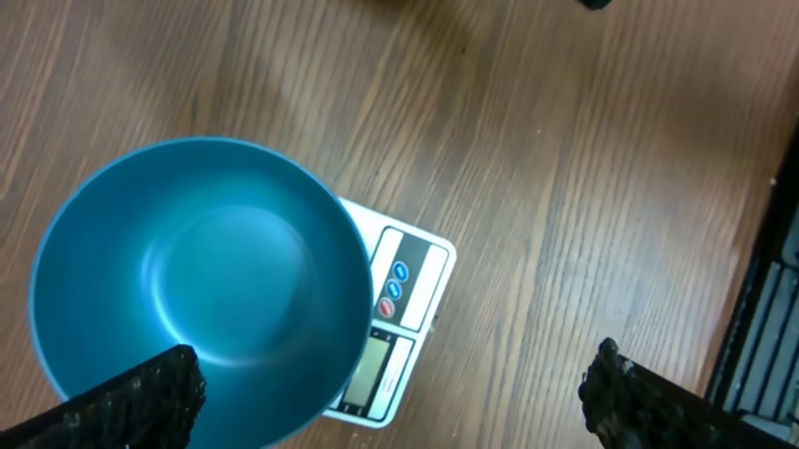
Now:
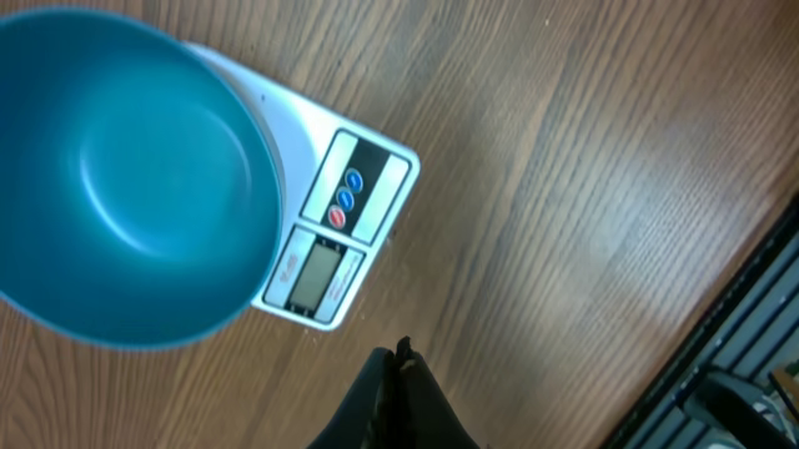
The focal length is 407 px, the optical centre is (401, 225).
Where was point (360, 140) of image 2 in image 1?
[405, 234]
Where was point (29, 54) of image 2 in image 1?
[143, 177]
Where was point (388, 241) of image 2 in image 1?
[432, 326]
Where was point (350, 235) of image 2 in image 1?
[399, 323]
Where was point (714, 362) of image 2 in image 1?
[740, 407]
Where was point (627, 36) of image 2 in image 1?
[599, 137]
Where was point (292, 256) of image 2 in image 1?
hidden
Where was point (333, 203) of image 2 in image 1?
[383, 295]
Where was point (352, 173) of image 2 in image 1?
[399, 265]
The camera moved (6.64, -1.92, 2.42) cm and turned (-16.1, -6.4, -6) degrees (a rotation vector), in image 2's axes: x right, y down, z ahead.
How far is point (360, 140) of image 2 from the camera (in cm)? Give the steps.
Match in image 1: (405, 234)
Lens distortion: small
With the camera's turn undone = (405, 234) rotated by (16.1, 6.4, 6) degrees = (457, 120)
Disparity in x = 457 - 360 = 97 px
Pixels from centre = 457 - 401 = 56 px
Depth = (focal length * move right - pixels from centre * move ahead) / disparity = (407 * 6.64 - 56 * 2.42) / 97 = (2702.48 - 135.52) / 97 = 2566.96 / 97 = 26.5 cm
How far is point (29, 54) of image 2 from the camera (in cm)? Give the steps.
Match in image 1: (143, 177)
Lens distortion: small
With the camera's turn undone = (143, 177) rotated by (16.1, 6.4, 6) degrees = (197, 35)
Disparity in x = 197 - 29 = 168 px
Pixels from centre = 197 - 401 = -204 px
Depth = (focal length * move right - pixels from centre * move ahead) / disparity = (407 * 6.64 - (-204) * 2.42) / 168 = (2702.48 - (-493.68)) / 168 = 3196.16 / 168 = 19.0 cm
